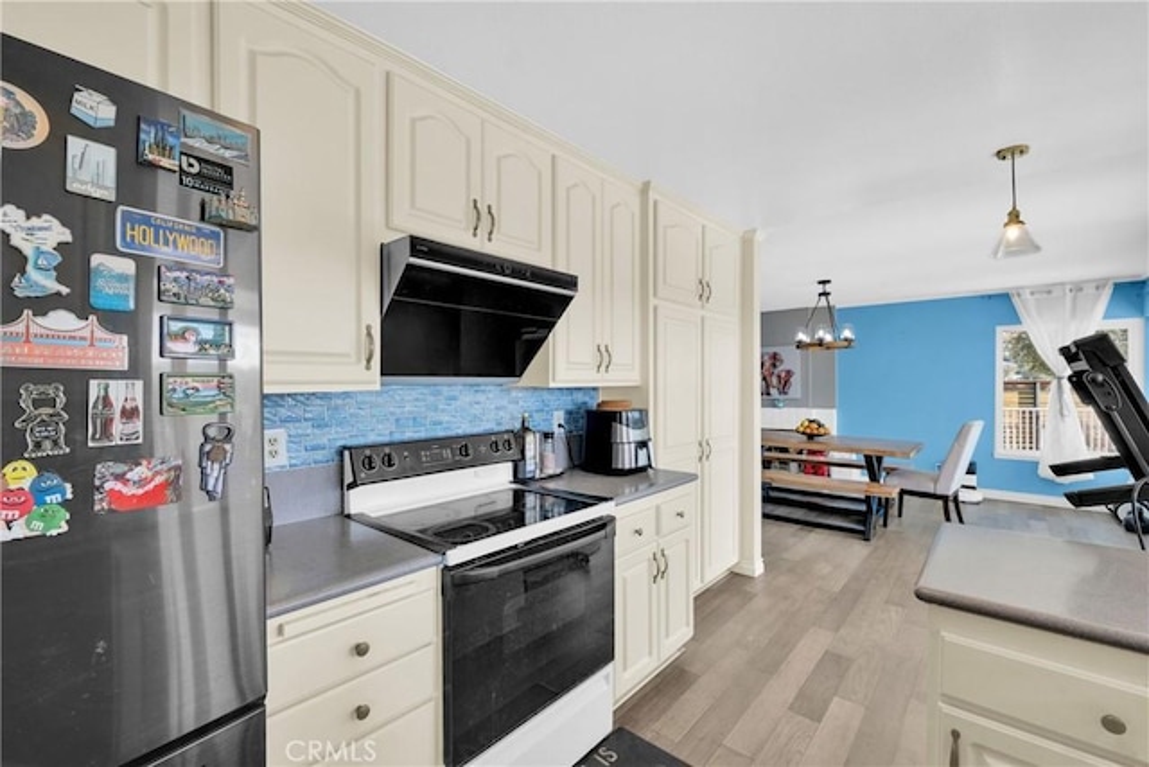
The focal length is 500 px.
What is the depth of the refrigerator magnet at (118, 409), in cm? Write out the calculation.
Edge pixels: (115, 379), (115, 445)
Actual span ≈ 10.6 cm
Span in pixels = 445 - 379 = 66 px
Distance from the camera = focal length · actual span / span in pixels = 500 · 10.6 / 66 = 80.3 cm
